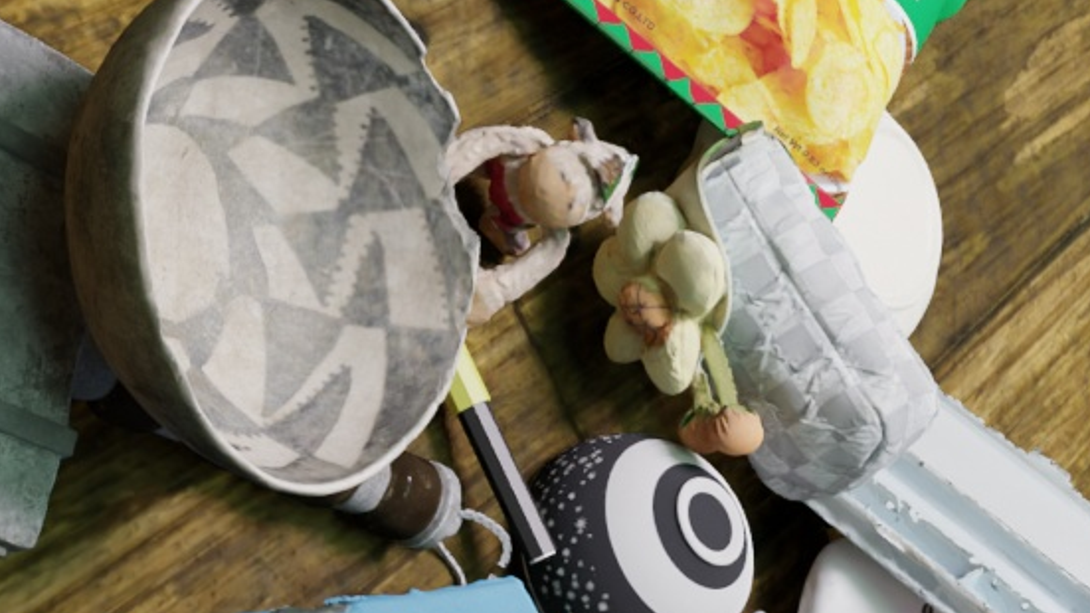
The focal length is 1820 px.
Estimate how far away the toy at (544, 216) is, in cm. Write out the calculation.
Endpoints: (482, 126), (482, 324)
True span ≈ 8.8 cm
Span in the image = 324 - 126 = 198 px
Distance from the camera = focal length * true span / span in the image = 1820 * 8.8 / 198 = 80.9 cm
